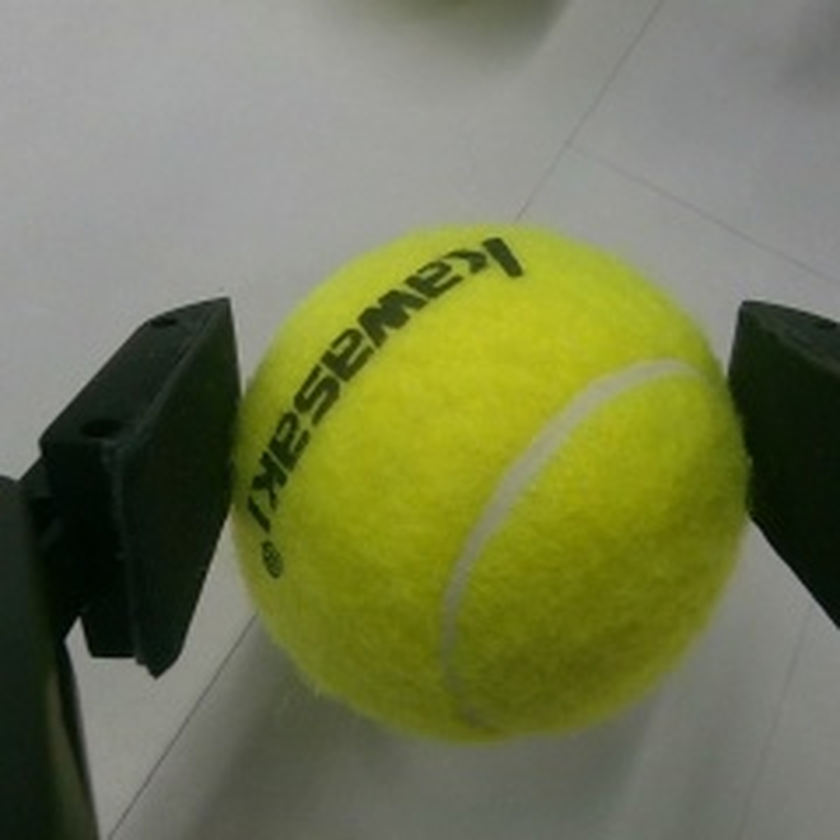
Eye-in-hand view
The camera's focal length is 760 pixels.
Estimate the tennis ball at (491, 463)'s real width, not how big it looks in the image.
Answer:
2.1 inches
